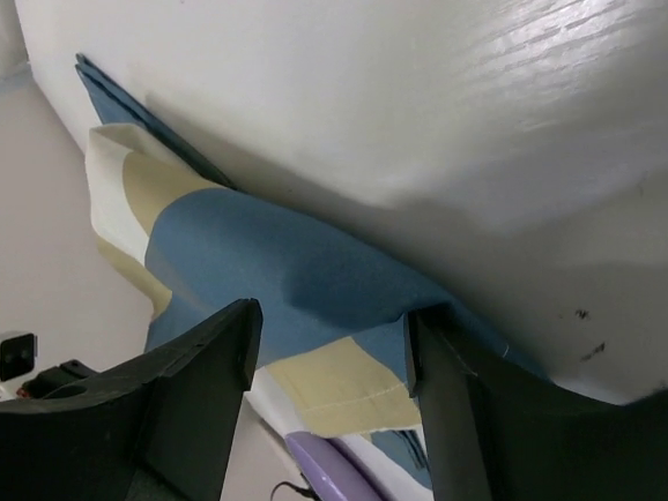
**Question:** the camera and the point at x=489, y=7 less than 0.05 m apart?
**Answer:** no

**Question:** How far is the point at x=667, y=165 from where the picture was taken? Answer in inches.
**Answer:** 2.7 in

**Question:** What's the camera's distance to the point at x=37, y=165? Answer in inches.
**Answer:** 29.2 in

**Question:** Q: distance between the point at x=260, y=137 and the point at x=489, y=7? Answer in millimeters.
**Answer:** 119 mm

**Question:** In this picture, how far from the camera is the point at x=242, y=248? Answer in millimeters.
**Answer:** 176 mm

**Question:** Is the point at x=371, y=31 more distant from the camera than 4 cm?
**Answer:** yes

